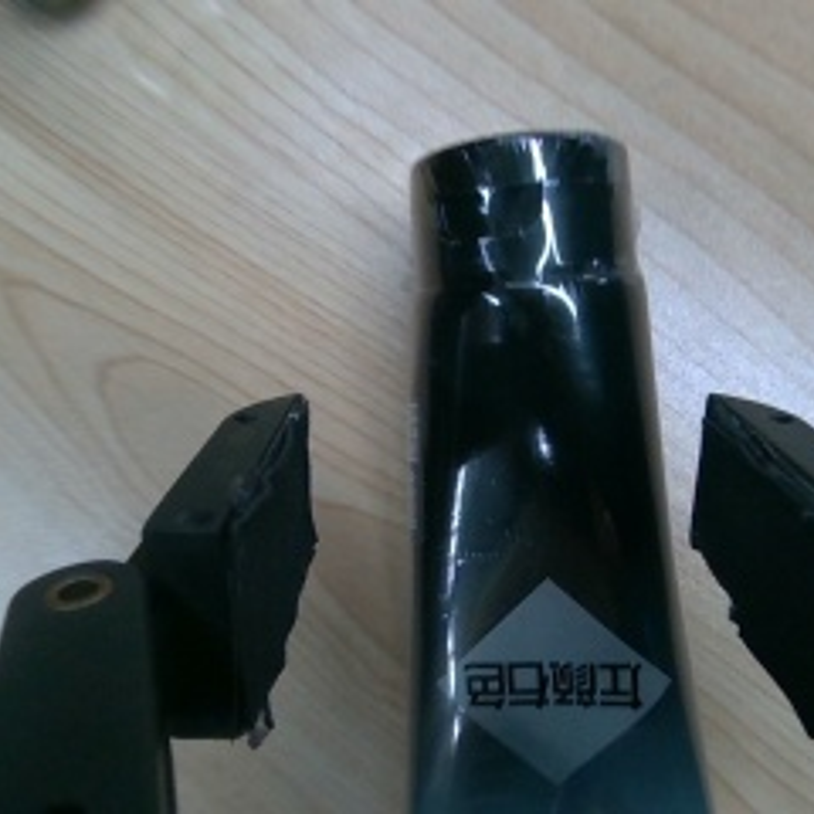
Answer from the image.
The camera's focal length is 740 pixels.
If the camera pans steadily, which direction, left or right, makes the glossy black bottle at x=554, y=730 drop out of view soonest? Return JSON.
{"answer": "left"}
Should someone behind the camera, looking the same way, grab the glossy black bottle at x=554, y=730 with their left or right hand if they want to reach across their body? Return JSON.
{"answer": "left"}
